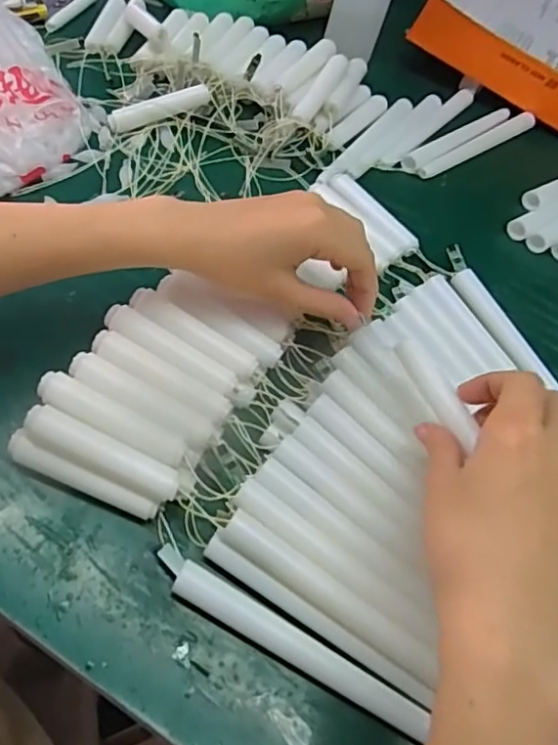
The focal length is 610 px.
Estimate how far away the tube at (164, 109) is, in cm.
53.5
